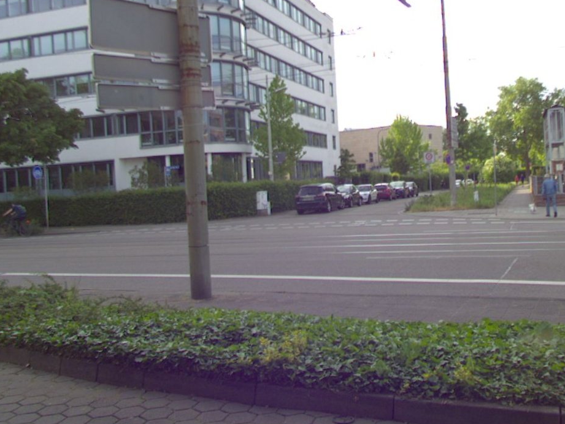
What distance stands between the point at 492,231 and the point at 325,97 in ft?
175

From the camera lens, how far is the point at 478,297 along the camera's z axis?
9.06 m

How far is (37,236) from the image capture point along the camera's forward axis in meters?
30.7

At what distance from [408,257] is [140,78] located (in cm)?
738

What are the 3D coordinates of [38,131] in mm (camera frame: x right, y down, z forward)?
(-12452, -4053, 32254)

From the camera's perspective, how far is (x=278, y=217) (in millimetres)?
35181

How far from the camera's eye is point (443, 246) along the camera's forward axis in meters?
15.4

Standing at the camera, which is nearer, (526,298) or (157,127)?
(526,298)

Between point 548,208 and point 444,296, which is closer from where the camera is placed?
point 444,296

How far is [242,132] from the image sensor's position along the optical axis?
43377 mm

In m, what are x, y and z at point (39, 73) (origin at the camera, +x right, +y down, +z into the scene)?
(-17.58, -9.79, 45.48)

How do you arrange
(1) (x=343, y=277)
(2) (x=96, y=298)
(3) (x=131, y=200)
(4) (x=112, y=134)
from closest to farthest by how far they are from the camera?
(2) (x=96, y=298)
(1) (x=343, y=277)
(3) (x=131, y=200)
(4) (x=112, y=134)

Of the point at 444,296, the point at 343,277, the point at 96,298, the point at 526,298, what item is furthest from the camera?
the point at 343,277

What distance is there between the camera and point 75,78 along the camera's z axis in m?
44.3

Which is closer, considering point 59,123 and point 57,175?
point 59,123

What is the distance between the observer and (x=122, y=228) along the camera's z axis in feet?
108

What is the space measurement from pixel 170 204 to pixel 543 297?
84.6ft

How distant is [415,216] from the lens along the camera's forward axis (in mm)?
28838

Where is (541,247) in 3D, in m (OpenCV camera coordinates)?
(5.98, 0.80, 13.75)

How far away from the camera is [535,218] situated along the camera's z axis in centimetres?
2403

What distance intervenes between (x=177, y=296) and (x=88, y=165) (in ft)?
119

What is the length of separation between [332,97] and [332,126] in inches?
136

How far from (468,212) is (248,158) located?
83.6ft
